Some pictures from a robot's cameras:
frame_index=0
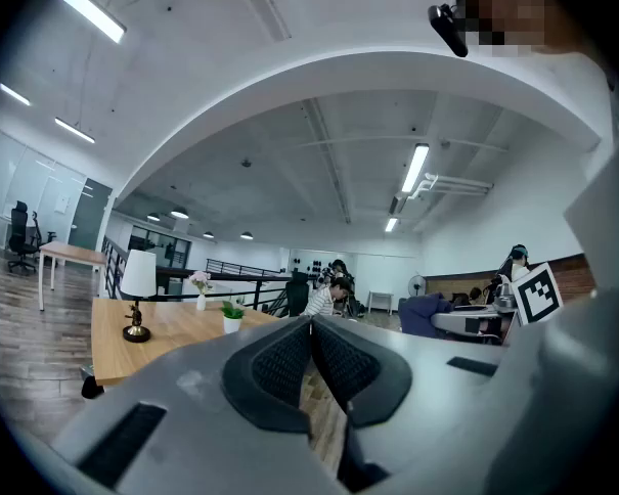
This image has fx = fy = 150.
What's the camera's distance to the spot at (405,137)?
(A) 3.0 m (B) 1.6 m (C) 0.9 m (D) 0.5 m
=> (B)
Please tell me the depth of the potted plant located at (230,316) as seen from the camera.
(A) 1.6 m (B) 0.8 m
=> (B)
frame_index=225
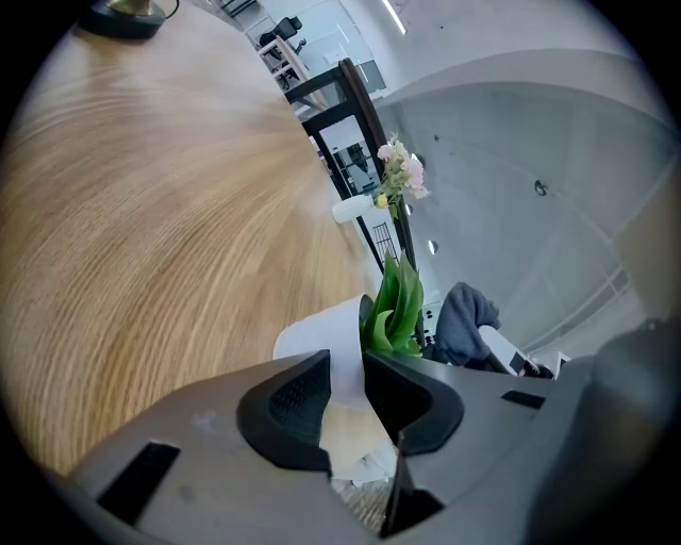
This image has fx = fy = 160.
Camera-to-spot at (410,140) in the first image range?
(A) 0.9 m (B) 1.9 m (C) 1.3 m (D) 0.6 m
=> (B)
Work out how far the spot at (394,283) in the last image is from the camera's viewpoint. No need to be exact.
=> 0.1 m
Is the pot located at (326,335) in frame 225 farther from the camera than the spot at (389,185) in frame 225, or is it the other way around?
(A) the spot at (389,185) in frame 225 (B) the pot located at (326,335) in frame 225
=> (A)
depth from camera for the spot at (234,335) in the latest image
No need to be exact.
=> 0.1 m
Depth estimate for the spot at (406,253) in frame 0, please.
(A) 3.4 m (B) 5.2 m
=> (B)
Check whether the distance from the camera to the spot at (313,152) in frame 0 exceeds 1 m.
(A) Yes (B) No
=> (A)
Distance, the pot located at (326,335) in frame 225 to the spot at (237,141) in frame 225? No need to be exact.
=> 0.3 m
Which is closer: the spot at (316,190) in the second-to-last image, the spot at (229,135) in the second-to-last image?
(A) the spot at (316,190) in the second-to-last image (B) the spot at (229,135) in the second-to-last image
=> (B)
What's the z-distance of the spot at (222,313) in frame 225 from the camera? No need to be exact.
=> 0.1 m
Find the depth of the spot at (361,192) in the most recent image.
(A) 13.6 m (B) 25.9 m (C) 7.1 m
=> (C)
